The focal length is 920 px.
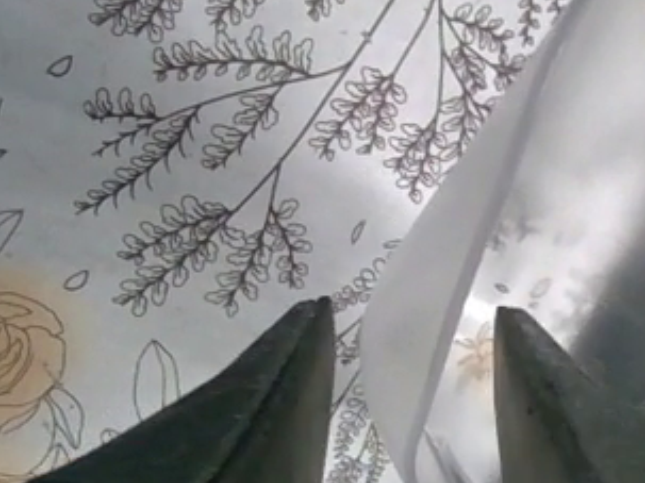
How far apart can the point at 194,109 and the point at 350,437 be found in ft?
0.258

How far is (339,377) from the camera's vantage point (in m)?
0.187

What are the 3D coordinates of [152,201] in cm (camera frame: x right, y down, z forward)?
(-2.9, -0.7, 16.1)

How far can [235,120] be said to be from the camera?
0.159m

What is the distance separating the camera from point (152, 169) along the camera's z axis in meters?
0.159

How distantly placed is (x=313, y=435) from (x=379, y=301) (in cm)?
4.0

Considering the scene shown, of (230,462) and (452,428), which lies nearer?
(230,462)

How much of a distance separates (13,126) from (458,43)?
0.077 m

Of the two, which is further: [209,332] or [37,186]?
[209,332]

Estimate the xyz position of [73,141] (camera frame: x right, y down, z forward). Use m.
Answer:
(-0.040, -0.016, 0.153)

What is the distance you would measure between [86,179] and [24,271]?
1.9cm

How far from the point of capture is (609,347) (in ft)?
0.621

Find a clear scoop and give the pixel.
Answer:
(643, 139)

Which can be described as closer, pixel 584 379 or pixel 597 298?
pixel 584 379

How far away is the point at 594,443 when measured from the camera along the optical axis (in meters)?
0.087

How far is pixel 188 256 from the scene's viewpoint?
0.167m

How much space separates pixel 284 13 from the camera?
15.3 cm

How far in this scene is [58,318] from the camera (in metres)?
0.165
